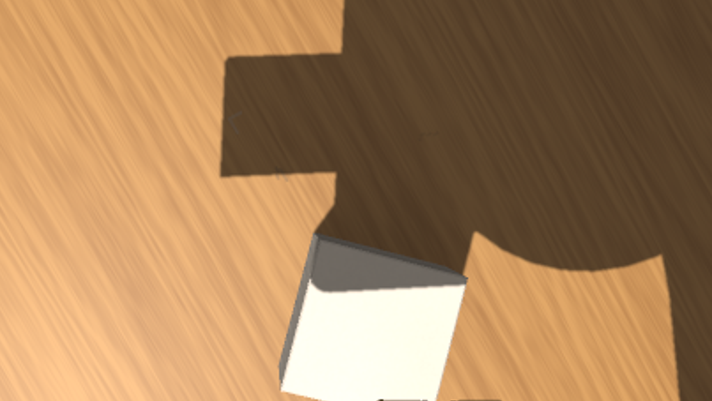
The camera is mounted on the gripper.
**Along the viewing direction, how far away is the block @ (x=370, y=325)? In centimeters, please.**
16.4 cm

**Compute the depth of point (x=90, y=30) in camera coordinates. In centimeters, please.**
17.8 cm

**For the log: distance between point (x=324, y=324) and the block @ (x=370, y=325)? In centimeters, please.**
0.9 cm

